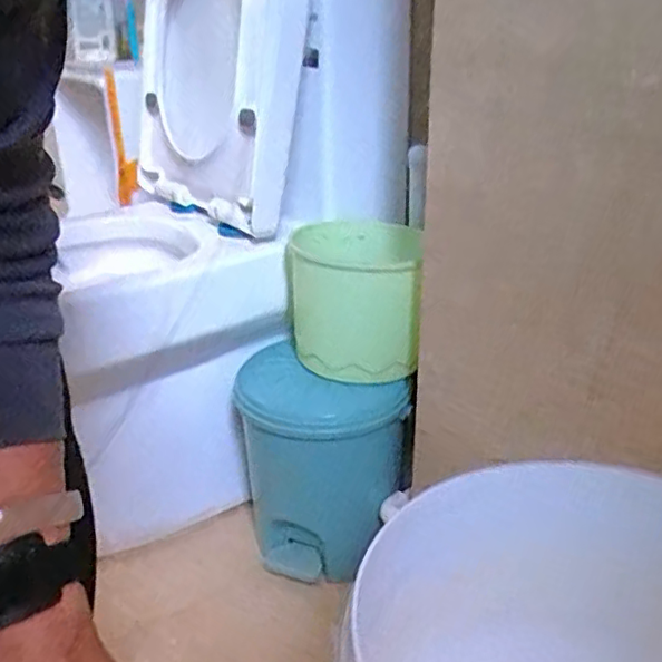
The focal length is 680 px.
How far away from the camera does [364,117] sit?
0.82 m

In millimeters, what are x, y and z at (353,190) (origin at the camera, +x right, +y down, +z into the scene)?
(30, -185, 887)

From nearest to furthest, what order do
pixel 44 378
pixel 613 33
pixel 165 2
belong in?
pixel 44 378 → pixel 613 33 → pixel 165 2

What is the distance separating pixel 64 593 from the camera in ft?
1.05

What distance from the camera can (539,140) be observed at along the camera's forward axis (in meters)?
0.53

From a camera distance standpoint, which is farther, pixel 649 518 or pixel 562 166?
pixel 562 166

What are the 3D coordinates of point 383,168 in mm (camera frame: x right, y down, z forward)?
(69, -210, 876)

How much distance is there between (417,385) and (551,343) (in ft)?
0.58

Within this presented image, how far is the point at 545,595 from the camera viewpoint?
508 mm

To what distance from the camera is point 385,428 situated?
794 mm

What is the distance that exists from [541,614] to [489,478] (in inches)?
4.55

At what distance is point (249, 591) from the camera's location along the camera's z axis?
2.803 ft

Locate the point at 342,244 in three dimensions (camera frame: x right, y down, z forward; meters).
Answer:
(0.014, -0.105, 0.822)

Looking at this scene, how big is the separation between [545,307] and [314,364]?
285mm

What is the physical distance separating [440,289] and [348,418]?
185mm

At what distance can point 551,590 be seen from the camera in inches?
19.93

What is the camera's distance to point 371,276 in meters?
0.72

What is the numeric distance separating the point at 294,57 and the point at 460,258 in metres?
0.29

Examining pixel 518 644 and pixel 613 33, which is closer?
pixel 613 33

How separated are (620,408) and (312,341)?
1.179 ft

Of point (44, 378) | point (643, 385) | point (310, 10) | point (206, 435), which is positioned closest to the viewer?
point (44, 378)

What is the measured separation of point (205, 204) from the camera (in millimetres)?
901
